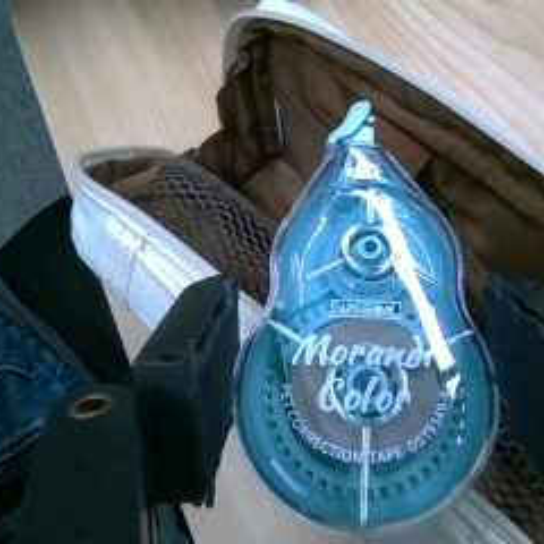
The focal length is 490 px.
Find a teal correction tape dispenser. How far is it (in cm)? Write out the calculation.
Location: (363, 400)
Edge pixels: (241, 355), (460, 295)
Size in pixels = √((460 - 241)² + (355 - 295)²) = 227 px
Physical size ≈ 4.0 cm
Distance = focal length × physical size / size in pixels = 490 × 4.0 / 227 = 8.6 cm
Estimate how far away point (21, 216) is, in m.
1.01
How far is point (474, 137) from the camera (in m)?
0.13
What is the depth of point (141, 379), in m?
0.07
